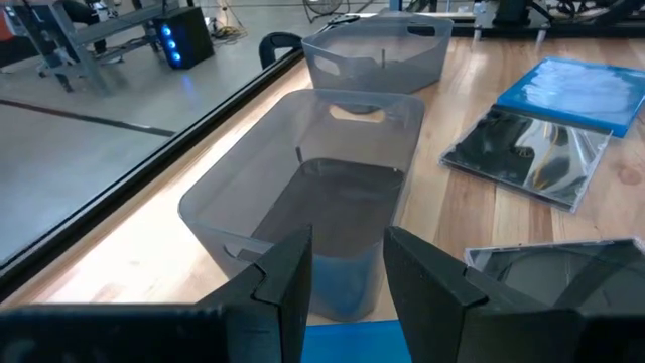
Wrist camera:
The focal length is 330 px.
How far does pixel (14,128) lie from the point of view of this shot?

2527 millimeters

Quick one: depth of pixel (33,57)?

3542 millimeters

Depth estimate for pixel (438,106), please.

429 millimeters

Quick one: depth of pixel (197,197)?

233 millimeters

What's the straight distance from pixel (438,106) over to pixel (407,320)?

391 millimeters

What's the length of the vector from pixel (557,196) to pixel (33,57)?

4912 millimeters

distance camera pixel (407,320)

86 millimeters

